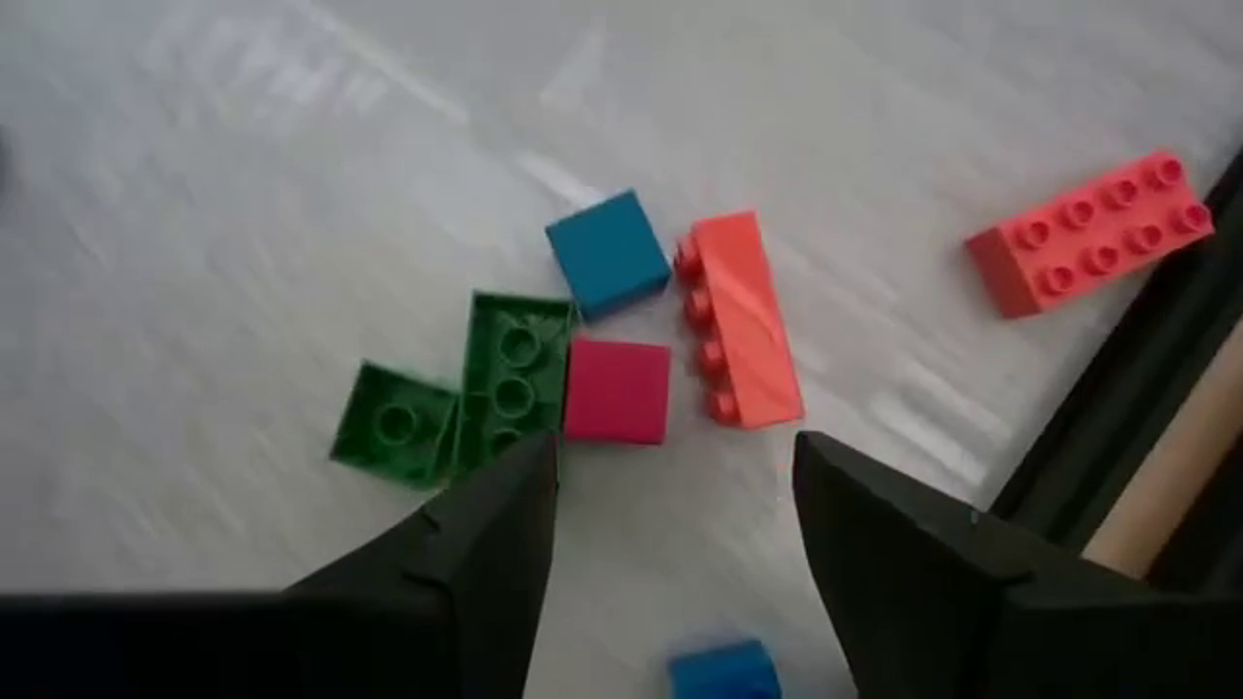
If the dark red block at <618, 369> and the long red block at <1119, 222> were packed in a box in reverse order from how the photo shows them, which side would the dark red block at <618, 369> be on, left or right?

right

If the arm swaps the places of the dark red block at <618, 369> and the long red block at <1119, 222>, which way does the long red block at <1119, 222> travel in the image, left or right?

left

